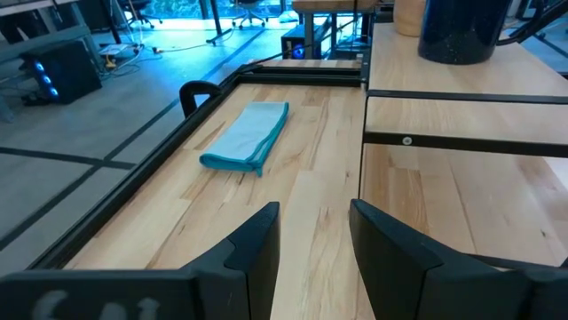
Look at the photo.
> Sideways move to line up with the black mug @ [461, 32], please. Use cm.
right by 19.1
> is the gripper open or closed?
it's open, with a gap between the two fingers.
> Left of the end effector or right of it, where's the cloth @ [244, 133]?
left
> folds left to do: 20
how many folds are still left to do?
20 folds
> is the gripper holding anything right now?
no, nothing
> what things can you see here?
a folded teal cloth, a dark mug, wooden surfaces with black edging, a computer with blue lights on the floor, some cables and the gripper's black fingers.
> on the wrist cam picture how far up or down is the black mug @ [461, 32] from where the fingers aim
Use cm.
up by 8.5
